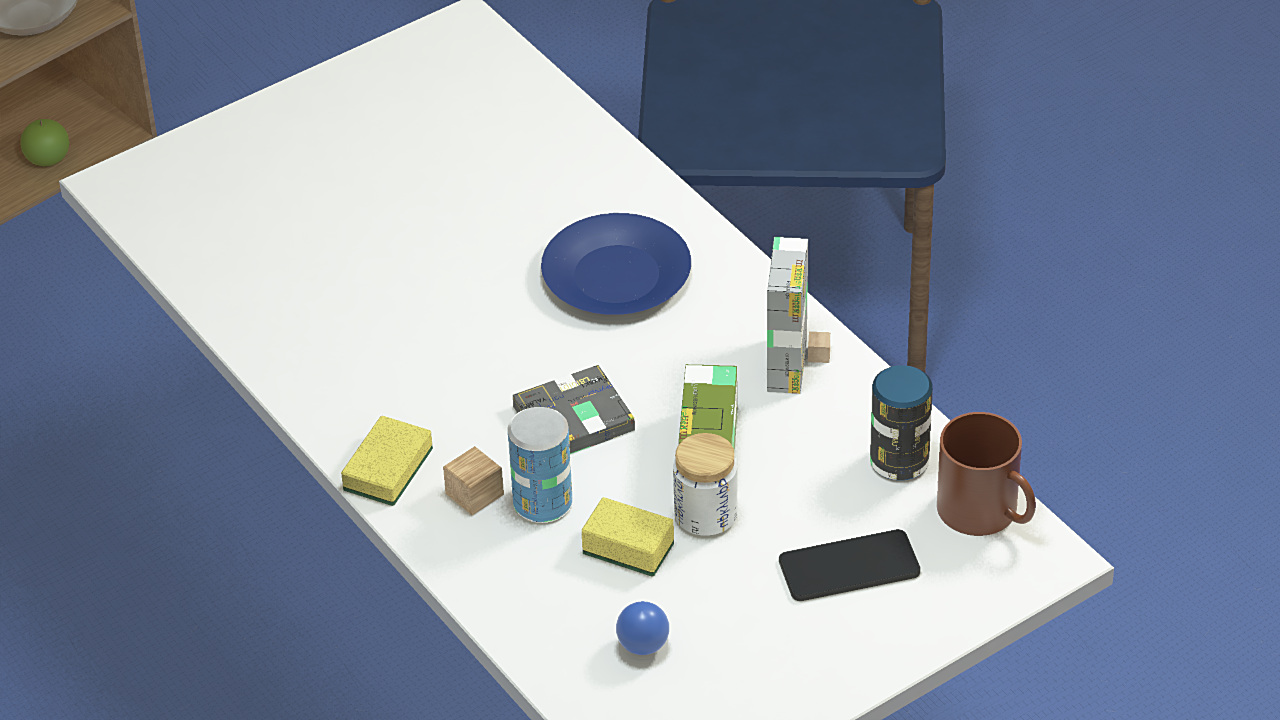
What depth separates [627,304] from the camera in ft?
12.80

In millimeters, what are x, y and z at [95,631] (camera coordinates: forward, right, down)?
(4746, -775, 386)

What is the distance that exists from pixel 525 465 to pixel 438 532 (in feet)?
0.45

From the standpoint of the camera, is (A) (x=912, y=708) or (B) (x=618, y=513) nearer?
(B) (x=618, y=513)

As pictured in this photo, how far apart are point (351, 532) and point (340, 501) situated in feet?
3.79

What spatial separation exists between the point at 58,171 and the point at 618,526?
2122 millimetres

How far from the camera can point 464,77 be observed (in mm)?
4222

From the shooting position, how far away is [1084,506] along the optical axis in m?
4.87

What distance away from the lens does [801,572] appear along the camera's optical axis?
359.3 centimetres

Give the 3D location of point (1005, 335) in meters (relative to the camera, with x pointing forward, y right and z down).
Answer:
(5.130, 0.562, -0.038)

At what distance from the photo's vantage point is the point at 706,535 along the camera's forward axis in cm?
363.9

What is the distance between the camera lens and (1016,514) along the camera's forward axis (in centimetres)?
361.7

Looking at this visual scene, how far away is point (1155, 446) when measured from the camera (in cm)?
495.2

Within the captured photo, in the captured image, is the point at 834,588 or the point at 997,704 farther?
the point at 997,704

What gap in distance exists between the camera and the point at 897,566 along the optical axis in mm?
3596

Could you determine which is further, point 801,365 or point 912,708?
point 912,708

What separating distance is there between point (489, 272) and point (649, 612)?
622mm
